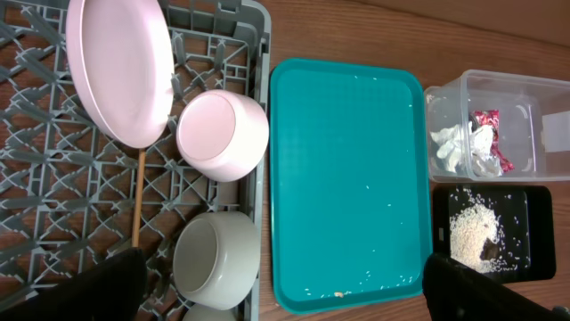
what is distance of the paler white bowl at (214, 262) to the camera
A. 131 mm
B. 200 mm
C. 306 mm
C.
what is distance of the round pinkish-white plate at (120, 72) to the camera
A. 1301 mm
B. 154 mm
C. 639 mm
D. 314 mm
D.
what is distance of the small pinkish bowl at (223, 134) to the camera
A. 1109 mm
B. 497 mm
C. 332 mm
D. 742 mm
C.
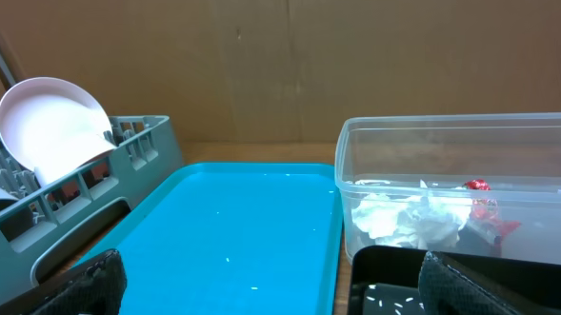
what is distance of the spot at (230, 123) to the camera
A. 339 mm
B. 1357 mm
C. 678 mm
C.
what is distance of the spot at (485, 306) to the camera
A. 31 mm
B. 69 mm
B.
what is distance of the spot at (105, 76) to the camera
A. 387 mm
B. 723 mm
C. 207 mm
B.
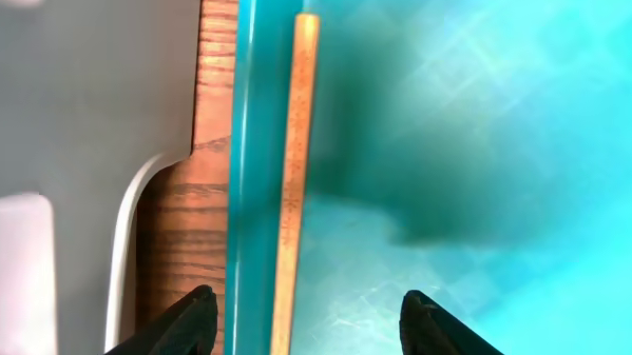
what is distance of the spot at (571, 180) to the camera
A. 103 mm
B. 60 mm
A.
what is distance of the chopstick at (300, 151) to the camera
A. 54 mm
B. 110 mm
B.
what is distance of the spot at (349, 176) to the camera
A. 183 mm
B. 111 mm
B.
